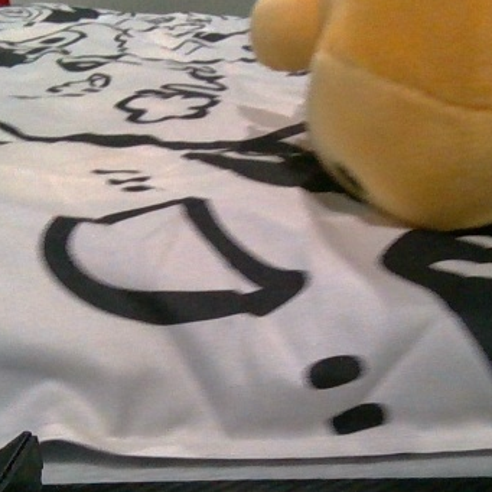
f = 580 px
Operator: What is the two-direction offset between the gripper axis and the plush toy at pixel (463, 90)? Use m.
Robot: 0.059 to the right; 0.047 up
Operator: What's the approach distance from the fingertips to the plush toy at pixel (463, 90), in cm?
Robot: 9.8
